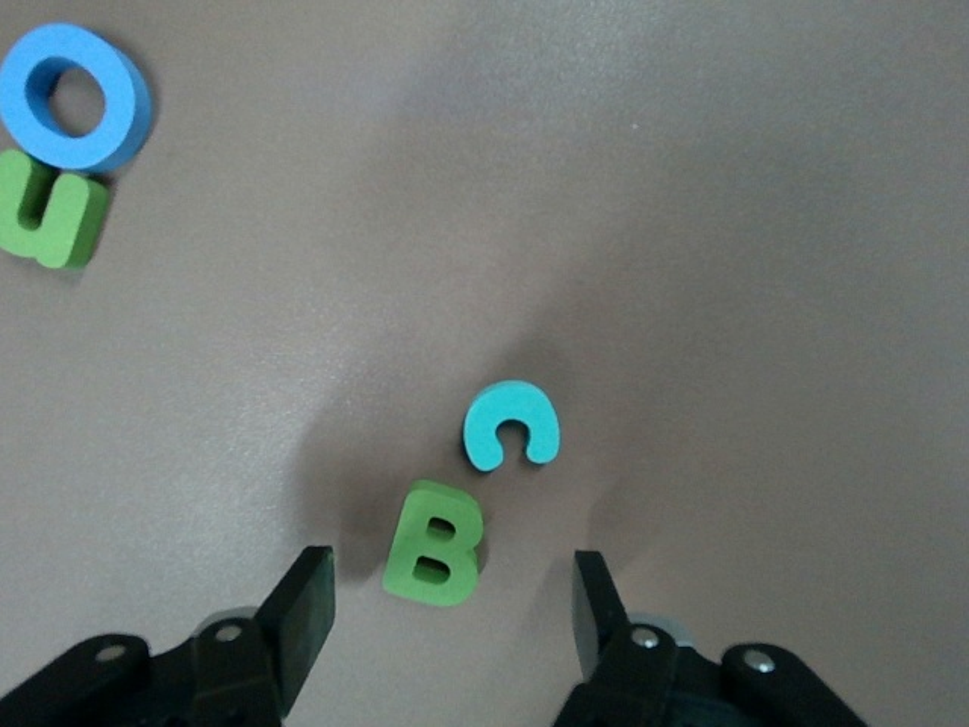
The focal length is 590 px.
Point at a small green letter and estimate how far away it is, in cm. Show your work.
Location: (432, 564)
Endpoints: (424, 601), (455, 489)
Size in the image = sqrt((455 - 424)**2 + (601 - 489)**2) = 116 px
Physical size ~ 3.2 cm
Depth = focal length * physical size / size in the image = 590 * 3.2 / 116 = 16.3 cm
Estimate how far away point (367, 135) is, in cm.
14.8
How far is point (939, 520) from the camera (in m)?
0.164
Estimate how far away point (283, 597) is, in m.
0.128
